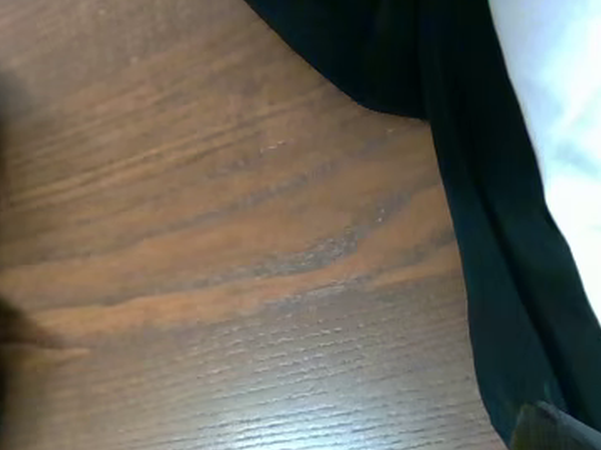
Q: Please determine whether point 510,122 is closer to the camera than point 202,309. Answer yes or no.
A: yes
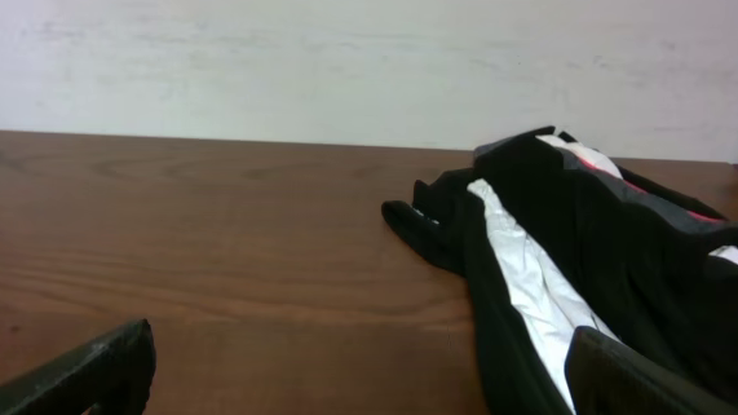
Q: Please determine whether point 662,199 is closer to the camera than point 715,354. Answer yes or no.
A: no
